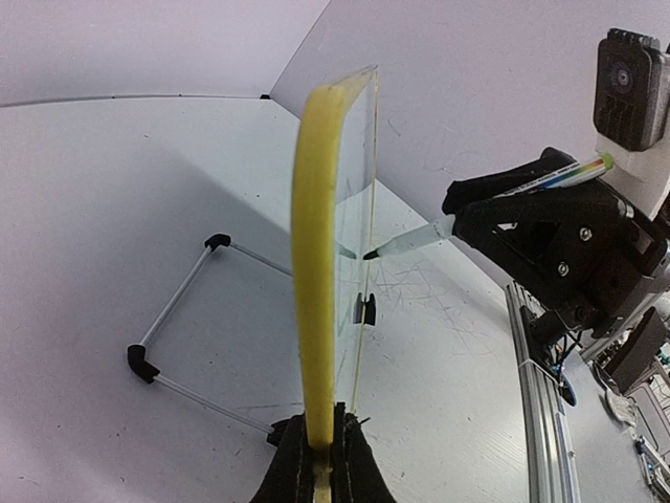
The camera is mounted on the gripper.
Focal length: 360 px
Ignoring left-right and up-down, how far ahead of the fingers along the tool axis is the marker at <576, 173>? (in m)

0.084

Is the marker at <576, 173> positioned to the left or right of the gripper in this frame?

right

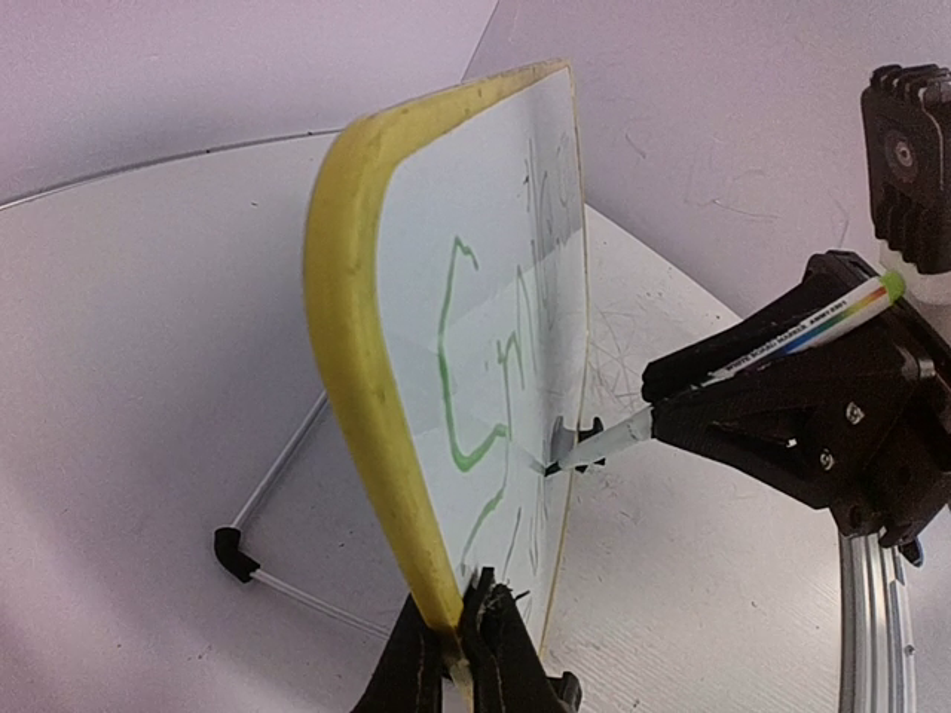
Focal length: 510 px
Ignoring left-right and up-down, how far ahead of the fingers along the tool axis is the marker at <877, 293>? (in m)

0.048

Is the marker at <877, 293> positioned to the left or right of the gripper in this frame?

right

